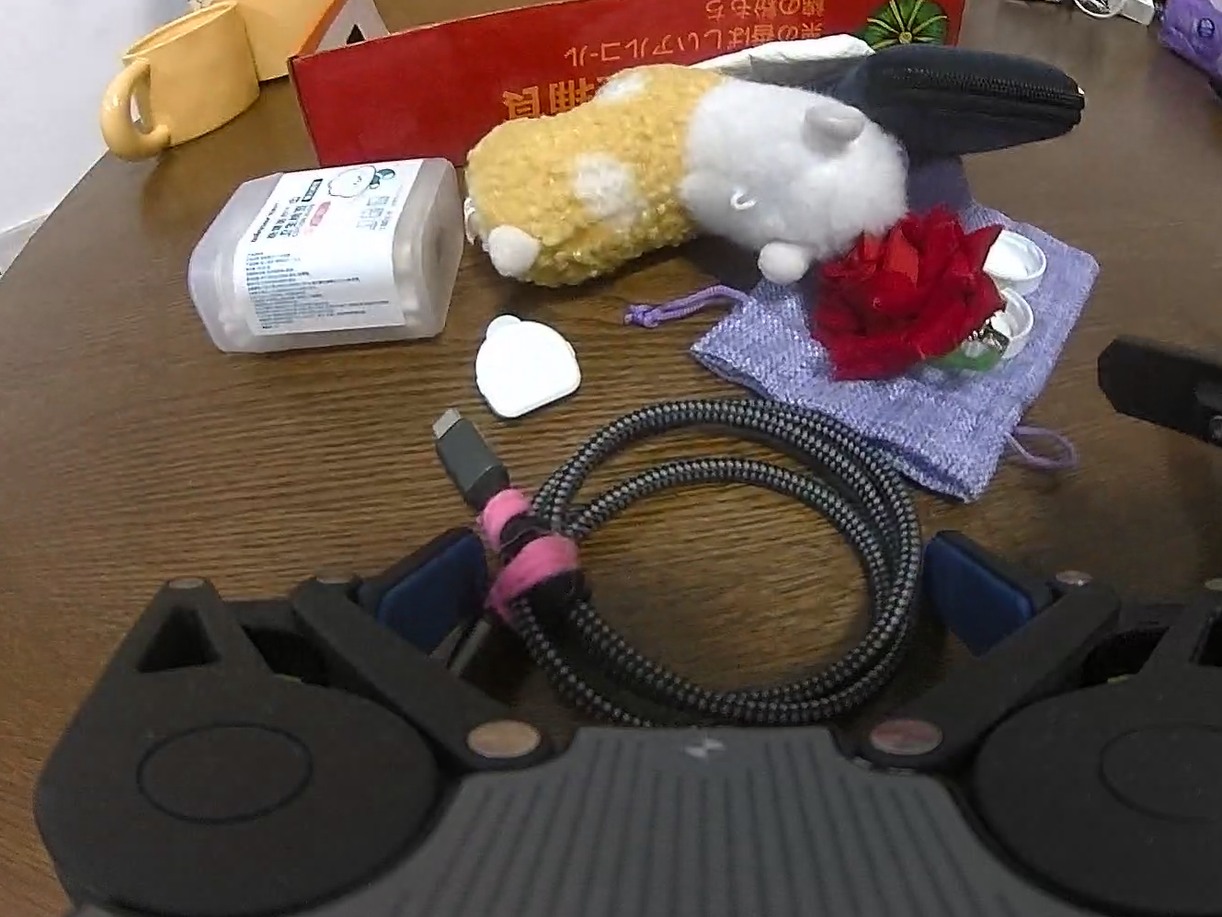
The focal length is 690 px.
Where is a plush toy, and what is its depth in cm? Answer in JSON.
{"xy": [673, 155], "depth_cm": 19.7}
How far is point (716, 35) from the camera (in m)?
0.278
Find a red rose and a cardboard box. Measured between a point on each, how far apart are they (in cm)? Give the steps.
Red rose: at (907, 292), depth ~ 17.0 cm
Cardboard box: at (428, 51), depth ~ 24.0 cm
Gap across the image ~ 19.7 cm
Depth gap = 24.0 - 17.0 = 7.0 cm
Total distance = sqrt(gap across the image**2 + depth gap**2) = sqrt(19.7**2 + 7.0**2) = 20.9 cm
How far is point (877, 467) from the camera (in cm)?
15.6
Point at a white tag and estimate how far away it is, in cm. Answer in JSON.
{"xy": [315, 259], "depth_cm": 17.3}
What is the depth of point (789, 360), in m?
0.188
